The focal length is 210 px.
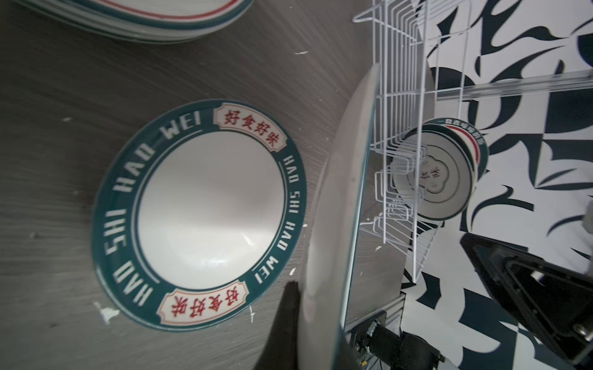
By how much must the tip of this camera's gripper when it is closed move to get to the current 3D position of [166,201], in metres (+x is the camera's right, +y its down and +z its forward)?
(-0.094, -0.035, 0.048)

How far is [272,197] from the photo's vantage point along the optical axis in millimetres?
206

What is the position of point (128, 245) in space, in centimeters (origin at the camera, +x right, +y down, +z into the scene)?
(-10.8, 3.9, 12.9)

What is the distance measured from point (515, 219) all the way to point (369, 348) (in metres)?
0.569

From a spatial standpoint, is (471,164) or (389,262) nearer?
(471,164)

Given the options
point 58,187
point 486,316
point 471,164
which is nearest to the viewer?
point 58,187

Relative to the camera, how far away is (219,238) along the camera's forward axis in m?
0.172

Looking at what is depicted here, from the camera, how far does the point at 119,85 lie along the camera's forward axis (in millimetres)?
137

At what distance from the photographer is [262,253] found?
206 mm

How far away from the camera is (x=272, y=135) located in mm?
193

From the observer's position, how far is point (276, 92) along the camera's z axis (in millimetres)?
230

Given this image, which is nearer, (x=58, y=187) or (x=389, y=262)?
(x=58, y=187)

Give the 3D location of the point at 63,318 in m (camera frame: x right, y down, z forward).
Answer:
(-0.150, 0.083, 0.130)

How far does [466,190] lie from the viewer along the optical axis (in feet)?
1.292

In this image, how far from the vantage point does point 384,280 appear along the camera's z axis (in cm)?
57.1

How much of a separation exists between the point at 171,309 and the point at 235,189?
0.300ft

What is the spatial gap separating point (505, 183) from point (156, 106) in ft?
2.971

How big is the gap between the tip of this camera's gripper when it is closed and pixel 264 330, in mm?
210

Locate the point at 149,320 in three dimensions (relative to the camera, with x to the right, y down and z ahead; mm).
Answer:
(-99, 87, 134)

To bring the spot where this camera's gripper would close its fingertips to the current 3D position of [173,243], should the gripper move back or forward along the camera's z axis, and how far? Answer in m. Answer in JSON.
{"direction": "forward", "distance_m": 0.053}

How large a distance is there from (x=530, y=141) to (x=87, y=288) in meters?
0.999

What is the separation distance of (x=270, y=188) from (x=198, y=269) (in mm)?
86

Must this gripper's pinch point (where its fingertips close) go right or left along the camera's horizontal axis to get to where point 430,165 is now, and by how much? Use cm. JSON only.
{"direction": "right", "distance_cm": 27.7}

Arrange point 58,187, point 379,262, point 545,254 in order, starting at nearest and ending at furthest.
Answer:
point 58,187
point 379,262
point 545,254

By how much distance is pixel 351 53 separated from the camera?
0.334m

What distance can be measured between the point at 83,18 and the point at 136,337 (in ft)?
0.645

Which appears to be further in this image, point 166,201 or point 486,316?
point 486,316
